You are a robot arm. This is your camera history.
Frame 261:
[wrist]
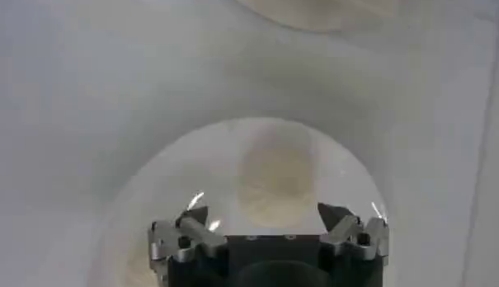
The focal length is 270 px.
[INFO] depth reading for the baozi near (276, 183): 279 millimetres
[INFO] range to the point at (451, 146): 342 millimetres
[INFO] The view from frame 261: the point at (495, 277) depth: 322 millimetres
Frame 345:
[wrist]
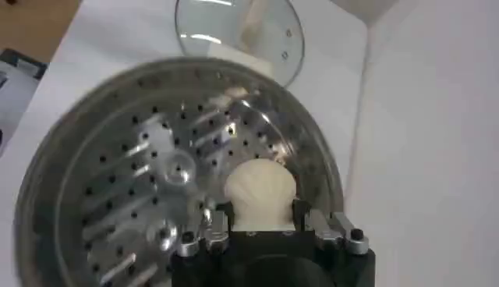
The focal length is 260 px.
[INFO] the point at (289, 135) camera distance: 324 millimetres
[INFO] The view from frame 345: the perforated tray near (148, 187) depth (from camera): 280 millimetres
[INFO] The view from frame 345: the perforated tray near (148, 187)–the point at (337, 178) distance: 211 millimetres
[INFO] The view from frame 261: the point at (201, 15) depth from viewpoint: 271 millimetres
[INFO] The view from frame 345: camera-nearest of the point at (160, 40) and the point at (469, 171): the point at (469, 171)
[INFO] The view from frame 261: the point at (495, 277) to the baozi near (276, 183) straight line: 303 millimetres
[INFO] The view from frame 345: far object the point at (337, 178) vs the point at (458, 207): the point at (458, 207)
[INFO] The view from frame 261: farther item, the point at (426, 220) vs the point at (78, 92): the point at (426, 220)
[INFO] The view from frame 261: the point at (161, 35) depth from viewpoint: 261 millimetres
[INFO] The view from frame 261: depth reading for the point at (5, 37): 231 millimetres
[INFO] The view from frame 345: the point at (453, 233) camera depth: 344 millimetres
